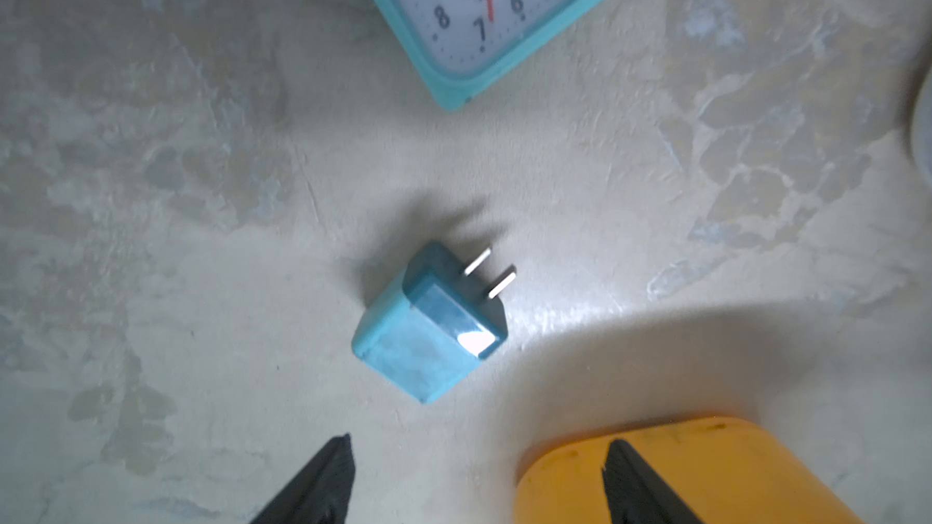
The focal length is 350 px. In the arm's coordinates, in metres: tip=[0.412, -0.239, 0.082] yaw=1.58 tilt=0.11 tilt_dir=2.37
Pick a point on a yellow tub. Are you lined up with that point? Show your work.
Yellow tub: at (777, 516)
Where the gripper would land: (480, 375)
Offset right in the image ≈ 0.111 m
Offset up in the image ≈ -0.050 m
Image right, in the arm's axes = (cos(yaw), sin(yaw)) = (cos(1.58), sin(1.58)) = (-0.009, 1.000)
Image up, in the arm's axes = (-sin(yaw), cos(yaw)) = (-1.000, -0.009)
Move = offset right × image right + offset up × image up = 0.111 × (-0.009, 1.000) + (-0.050) × (-1.000, -0.009) = (0.049, 0.111) m
New position = tip + move = (0.412, -0.239) + (0.049, 0.111) = (0.461, -0.128) m
Distance to move = √(0.049² + 0.111²) = 0.121 m
Lined up (within 0.02 m)? 0.121 ≥ 0.02, so no
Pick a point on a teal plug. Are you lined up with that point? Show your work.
Teal plug: at (431, 328)
Where the gripper would land: (480, 375)
Offset right in the image ≈ -0.016 m
Offset up in the image ≈ 0.018 m
Image right, in the arm's axes = (cos(yaw), sin(yaw)) = (cos(1.58), sin(1.58)) = (-0.009, 1.000)
Image up, in the arm's axes = (-sin(yaw), cos(yaw)) = (-1.000, -0.009)
Move = offset right × image right + offset up × image up = -0.016 × (-0.009, 1.000) + 0.018 × (-1.000, -0.009) = (-0.018, -0.016) m
New position = tip + move = (0.412, -0.239) + (-0.018, -0.016) = (0.394, -0.255) m
Distance to move = √((-0.018)² + (-0.016)²) = 0.024 m
Lined up (within 0.02 m)? 0.024 ≥ 0.02, so no
